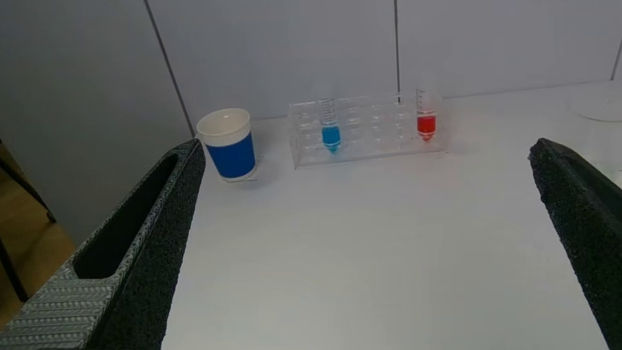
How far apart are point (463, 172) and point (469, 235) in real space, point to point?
12.8 centimetres
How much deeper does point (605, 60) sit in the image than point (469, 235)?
22.4 centimetres
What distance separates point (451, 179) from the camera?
57.6 centimetres
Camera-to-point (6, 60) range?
80.7 centimetres
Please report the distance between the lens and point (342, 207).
56.5 centimetres
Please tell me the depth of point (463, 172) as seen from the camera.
58.5 centimetres
